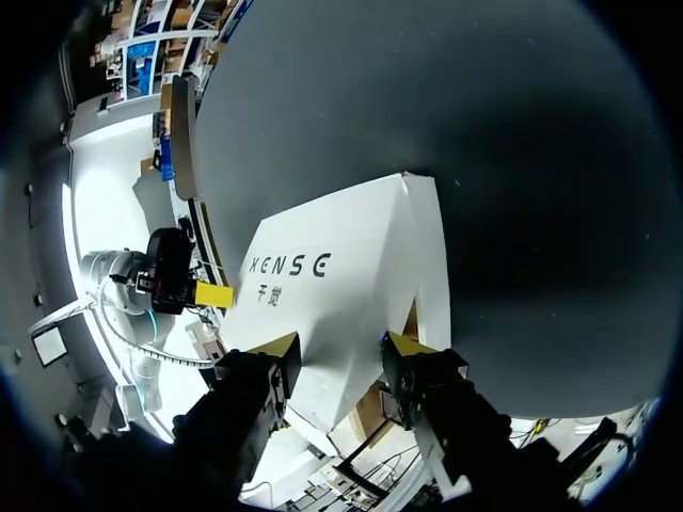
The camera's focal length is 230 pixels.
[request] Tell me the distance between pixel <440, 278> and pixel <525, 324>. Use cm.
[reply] 7.8
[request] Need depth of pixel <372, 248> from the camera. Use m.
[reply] 0.110
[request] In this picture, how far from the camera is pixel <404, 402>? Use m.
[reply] 0.071
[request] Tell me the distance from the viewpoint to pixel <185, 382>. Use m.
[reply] 2.294
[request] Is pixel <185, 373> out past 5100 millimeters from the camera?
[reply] No
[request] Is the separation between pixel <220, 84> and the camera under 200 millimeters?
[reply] No
